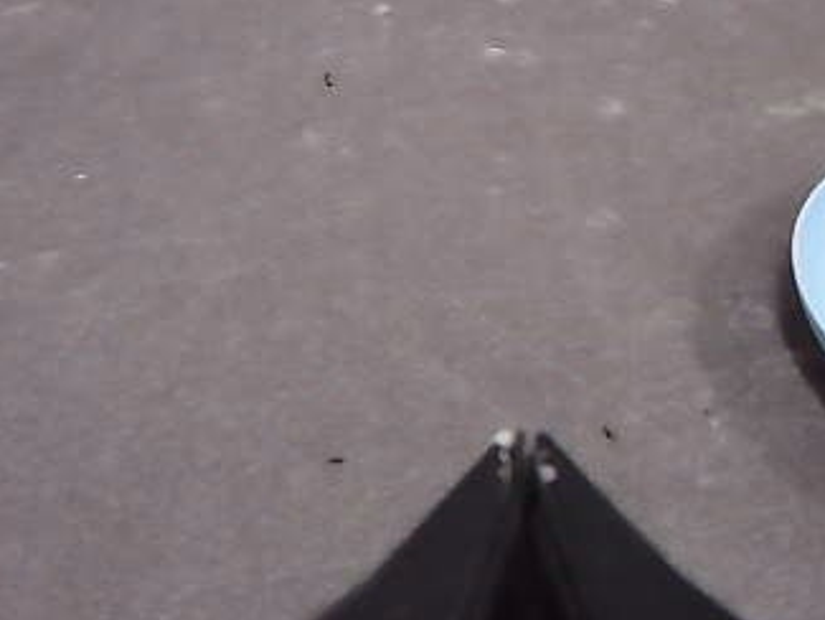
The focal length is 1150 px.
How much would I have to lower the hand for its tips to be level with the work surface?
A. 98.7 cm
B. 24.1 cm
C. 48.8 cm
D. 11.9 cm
D.
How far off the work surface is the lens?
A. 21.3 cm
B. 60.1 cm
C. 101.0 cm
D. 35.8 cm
A.
